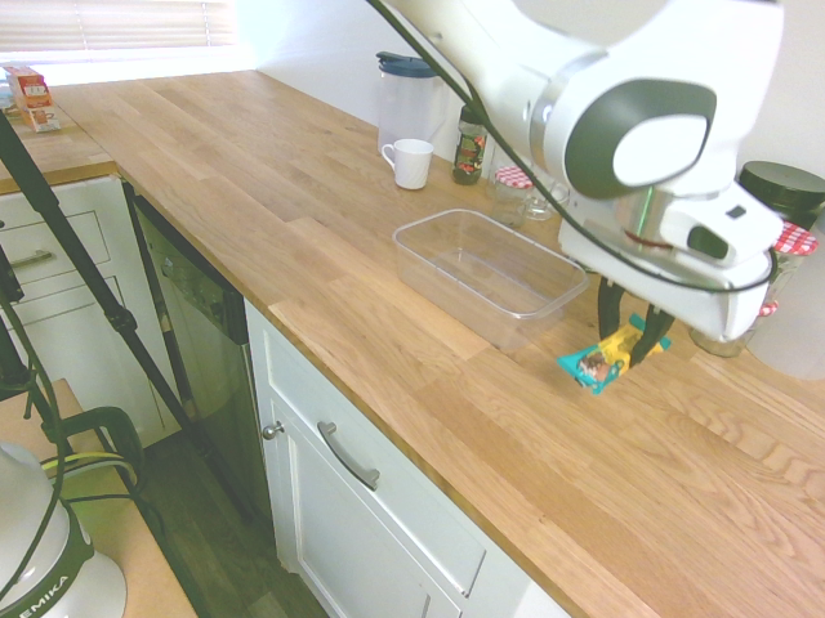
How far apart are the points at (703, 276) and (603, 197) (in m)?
0.139
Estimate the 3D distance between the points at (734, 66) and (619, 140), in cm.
9.6
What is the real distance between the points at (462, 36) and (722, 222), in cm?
24.0
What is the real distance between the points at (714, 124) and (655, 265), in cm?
15.2
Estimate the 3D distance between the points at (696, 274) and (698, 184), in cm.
8.4
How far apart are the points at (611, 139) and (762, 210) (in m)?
0.173
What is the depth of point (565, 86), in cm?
33.1
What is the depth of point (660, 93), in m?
0.305
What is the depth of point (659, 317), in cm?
48.3
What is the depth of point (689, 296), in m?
0.439
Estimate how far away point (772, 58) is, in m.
0.330
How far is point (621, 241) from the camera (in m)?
0.476
